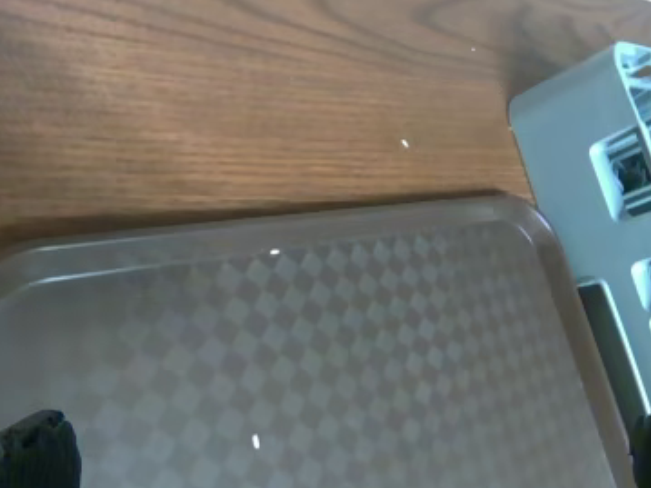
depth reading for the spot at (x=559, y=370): 431 millimetres
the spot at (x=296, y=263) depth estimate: 338 millimetres
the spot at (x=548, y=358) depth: 428 millimetres
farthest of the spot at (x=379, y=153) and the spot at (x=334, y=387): the spot at (x=379, y=153)
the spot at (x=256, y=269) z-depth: 323 millimetres
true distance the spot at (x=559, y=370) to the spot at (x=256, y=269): 250 millimetres
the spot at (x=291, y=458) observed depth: 299 millimetres
